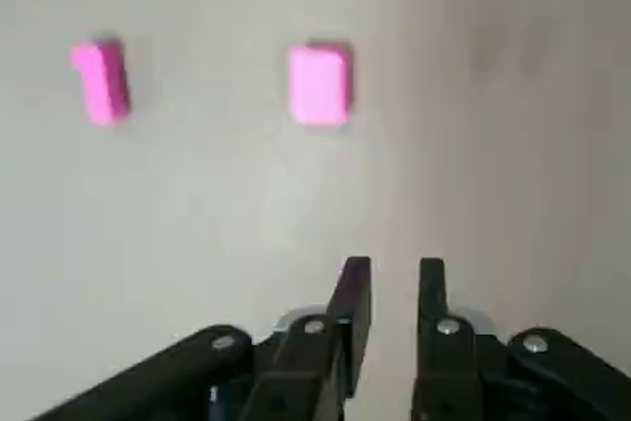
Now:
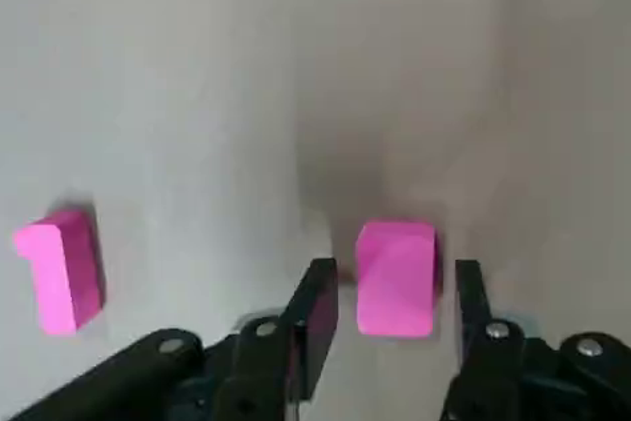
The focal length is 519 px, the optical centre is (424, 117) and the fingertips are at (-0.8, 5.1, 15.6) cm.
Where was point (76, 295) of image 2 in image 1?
[113, 101]
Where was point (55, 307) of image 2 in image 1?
[97, 106]
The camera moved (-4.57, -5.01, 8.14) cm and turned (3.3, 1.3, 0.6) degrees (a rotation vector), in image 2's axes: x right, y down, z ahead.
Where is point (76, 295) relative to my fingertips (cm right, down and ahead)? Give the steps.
In image 1: (113, 101)
Lens distortion: small
Without the rotation = (113, 101) rotated by (-3.3, -1.3, -0.6) degrees = (97, 134)
Shift in y = 134 − 295 = -161 px
Pixels from centre = 134 − 117 = 17 px
Depth = (focal length × move down − pixels from centre × move ahead) / shift = (519 × (-5.01) − 17 × 8.14) / (-161) = (-2600.19 − 138.38) / (-161) = -2738.57 / (-161) = 17.0 cm
Right of the camera ≈ -11.6 cm
Down from the camera ≈ 5.9 cm
Offset = (right, down, depth) − fingertips = (-11.6, 5.9, 17.0) − (-0.8, 5.1, 15.6) = (-10.8, 0.8, 1.4) cm
Would the fingertips close on that exact spot? no
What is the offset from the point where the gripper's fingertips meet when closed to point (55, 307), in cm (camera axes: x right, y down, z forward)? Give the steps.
In image 1: (97, 106)
Lens distortion: small
Without the rotation = (97, 106) rotated by (-3.3, -1.3, -0.6) degrees = (80, 140)
Shift in y = 140 − 307 = -167 px
Pixels from centre = 140 − 117 = 23 px
Depth = (focal length × move down − pixels from centre × move ahead) / shift = (519 × (-5.01) − 23 × 8.14) / (-167) = (-2600.19 − 187.22) / (-167) = -2787.41 / (-167) = 16.7 cm
Right of the camera ≈ -12.0 cm
Down from the camera ≈ 6.2 cm
Offset = (right, down, depth) − fingertips = (-12.0, 6.2, 16.7) − (-0.8, 5.1, 15.6) = (-11.2, 1.1, 1.1) cm
Would the fingertips close on that exact spot? no
